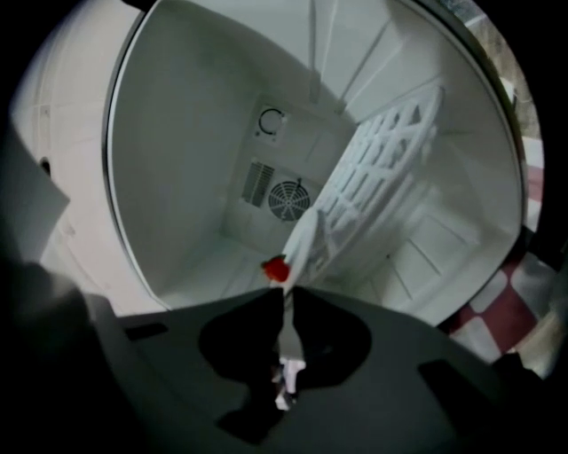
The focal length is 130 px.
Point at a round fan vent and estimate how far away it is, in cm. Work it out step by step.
Pixel: (288, 199)
Edge pixels: (268, 200), (309, 200)
Span in pixels = 309 - 268 = 41 px
Actual span ≈ 7.9 cm
Depth = focal length * actual span / span in pixels = 130 * 7.9 / 41 = 25.0 cm
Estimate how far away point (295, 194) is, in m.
0.243
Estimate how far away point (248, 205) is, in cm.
27.4
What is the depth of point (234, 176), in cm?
24.8
